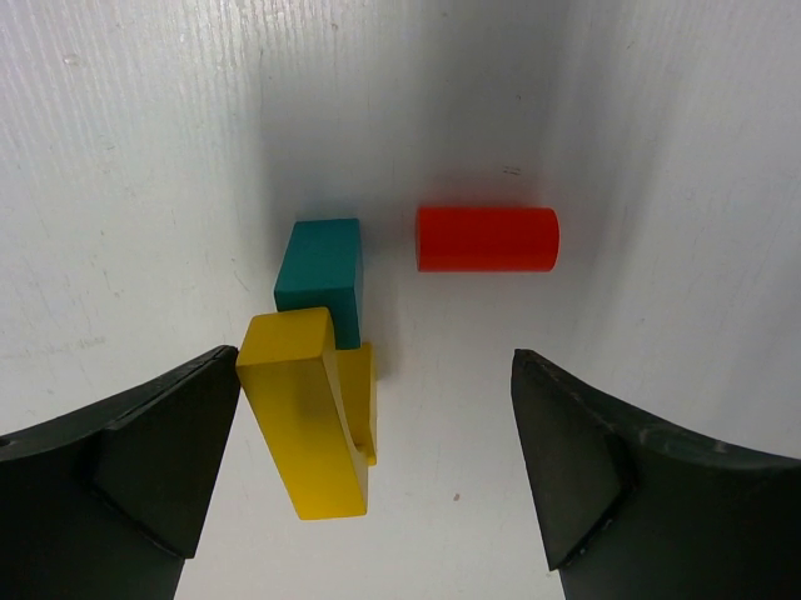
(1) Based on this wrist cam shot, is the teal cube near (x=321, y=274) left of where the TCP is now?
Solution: Yes
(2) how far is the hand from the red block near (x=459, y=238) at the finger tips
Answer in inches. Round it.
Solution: The gap from the gripper tips to the red block near (x=459, y=238) is around 2 in.
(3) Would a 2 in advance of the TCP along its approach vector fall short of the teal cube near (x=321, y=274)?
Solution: No
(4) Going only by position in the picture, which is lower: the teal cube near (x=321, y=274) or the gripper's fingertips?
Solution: The gripper's fingertips are lower in the picture.
